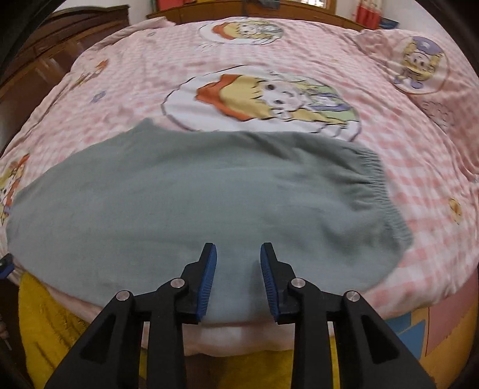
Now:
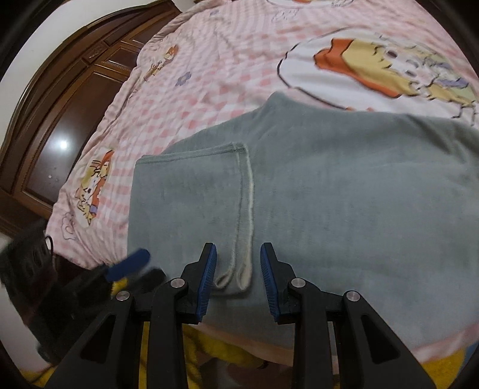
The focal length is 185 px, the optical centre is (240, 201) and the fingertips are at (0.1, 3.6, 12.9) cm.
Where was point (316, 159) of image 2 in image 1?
[157, 168]
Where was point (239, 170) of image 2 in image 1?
[106, 175]
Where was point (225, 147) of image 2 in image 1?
[102, 158]
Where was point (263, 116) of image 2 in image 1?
[131, 136]
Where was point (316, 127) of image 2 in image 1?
[164, 144]
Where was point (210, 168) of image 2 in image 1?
[85, 175]
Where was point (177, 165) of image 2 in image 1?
[63, 175]
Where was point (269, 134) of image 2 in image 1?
[132, 149]
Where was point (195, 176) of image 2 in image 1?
[73, 184]
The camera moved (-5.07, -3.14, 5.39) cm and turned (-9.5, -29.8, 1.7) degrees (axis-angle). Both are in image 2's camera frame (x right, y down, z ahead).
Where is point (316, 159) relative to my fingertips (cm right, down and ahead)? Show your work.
Same point in image 1: (157, 168)
Lens distortion: too large to triangulate
Depth ≈ 13.5 cm
Right of the camera ≈ 6.0 cm
Down from the camera ≈ -3.3 cm
From the fingertips = (right, down, depth) - fingertips = (6.0, -3.3, 13.5) - (0.1, 3.6, 12.9) = (5.9, -6.9, 0.6) cm
Between the fingers? no
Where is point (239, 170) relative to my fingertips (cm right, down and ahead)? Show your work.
Same point in image 1: (106, 175)
Lens distortion: too large to triangulate
Depth ≈ 16.2 cm
Right of the camera = (x - centre x) · depth / focal length = (239 - 240) · 16.2 / 185 = -0.1 cm
Down from the camera = (y - centre y) · depth / focal length = (170 - 201) · 16.2 / 185 = -2.7 cm
From the fingertips = (right, down, depth) - fingertips = (-0.1, -2.7, 16.2) - (0.1, 3.6, 12.9) = (-0.2, -6.3, 3.3) cm
Between the fingers? no
